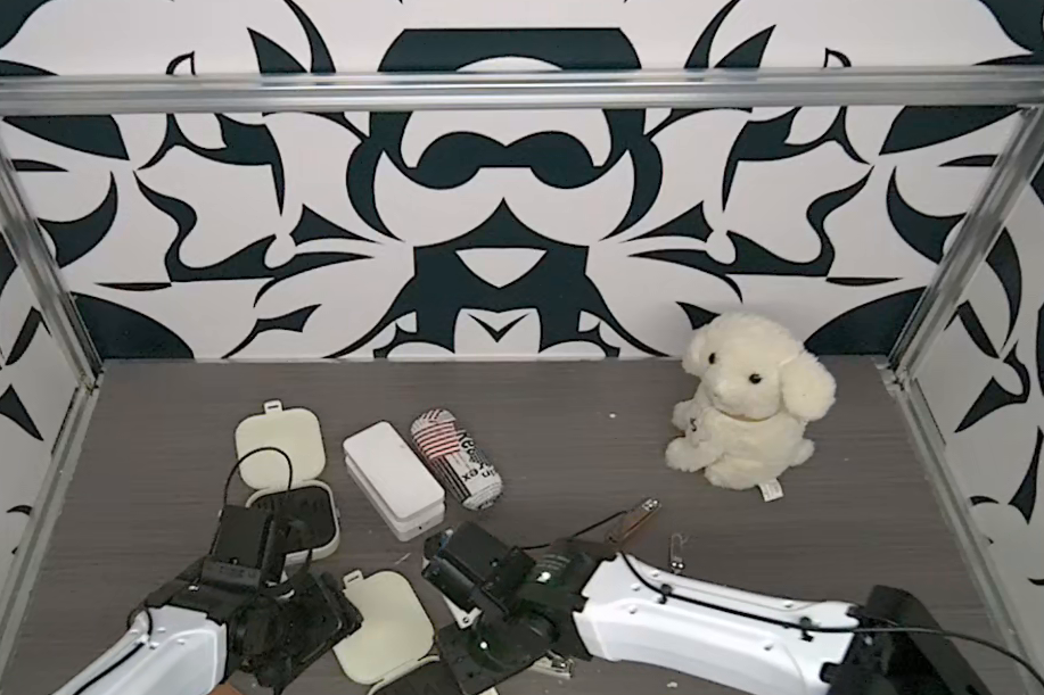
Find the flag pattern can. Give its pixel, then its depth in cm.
(438, 435), 110.3 cm
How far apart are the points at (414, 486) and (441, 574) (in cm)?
34.9
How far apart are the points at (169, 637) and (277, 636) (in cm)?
16.9
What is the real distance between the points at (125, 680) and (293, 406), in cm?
62.6
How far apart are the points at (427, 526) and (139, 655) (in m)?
0.513
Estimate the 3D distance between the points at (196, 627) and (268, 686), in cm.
21.8
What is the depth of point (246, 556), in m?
0.713
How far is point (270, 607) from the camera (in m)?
0.756
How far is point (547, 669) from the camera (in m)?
0.931
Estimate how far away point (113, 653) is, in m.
0.562
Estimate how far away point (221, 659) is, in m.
0.630
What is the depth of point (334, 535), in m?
1.025
